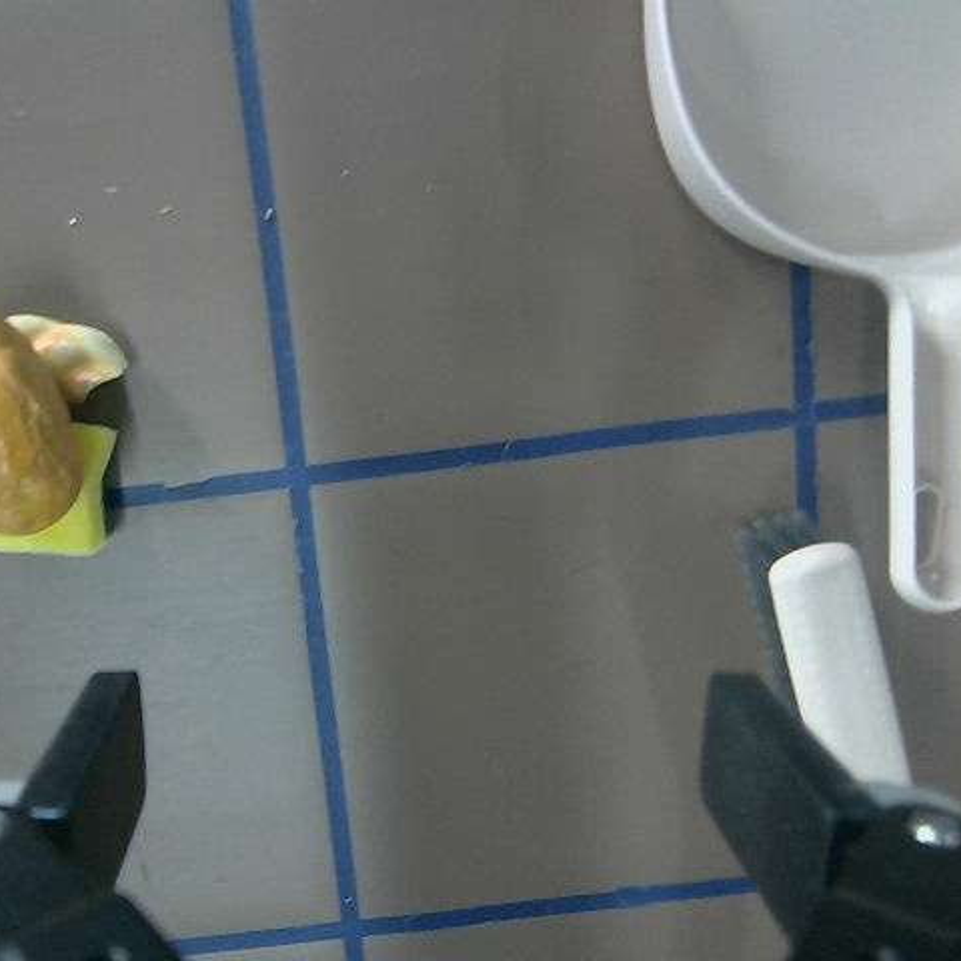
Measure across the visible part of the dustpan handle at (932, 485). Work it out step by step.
Real size ≈ 14.2 cm
Opposite edges: (932, 281), (932, 609)
Size in the image = 609 − 281 = 328 px
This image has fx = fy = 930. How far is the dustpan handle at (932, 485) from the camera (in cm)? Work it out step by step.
Distance = focal length × real size ÷ size in the image = 930 × 14.2 ÷ 328 = 40.3 cm
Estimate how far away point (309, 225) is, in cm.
44.1
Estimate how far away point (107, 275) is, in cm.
44.3
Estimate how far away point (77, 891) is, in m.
0.088
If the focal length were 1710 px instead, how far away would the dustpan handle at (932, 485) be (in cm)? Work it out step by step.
Distance = focal length × real size ÷ size in the image = 1710 × 14.2 ÷ 328 = 74.0 cm
